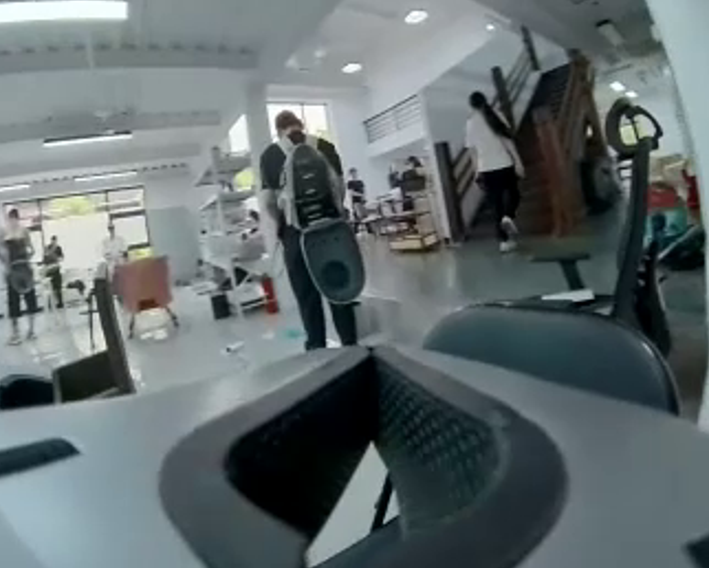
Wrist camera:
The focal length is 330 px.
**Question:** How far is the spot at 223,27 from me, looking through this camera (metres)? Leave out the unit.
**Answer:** 2.071

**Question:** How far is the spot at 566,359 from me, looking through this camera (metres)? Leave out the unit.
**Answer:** 0.391

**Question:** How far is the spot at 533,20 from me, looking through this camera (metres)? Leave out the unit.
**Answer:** 2.276

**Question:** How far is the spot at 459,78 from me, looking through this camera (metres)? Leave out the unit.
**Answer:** 3.470

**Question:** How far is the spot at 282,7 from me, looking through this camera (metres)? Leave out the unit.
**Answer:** 1.952

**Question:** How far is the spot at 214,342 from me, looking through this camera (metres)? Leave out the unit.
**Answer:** 2.735

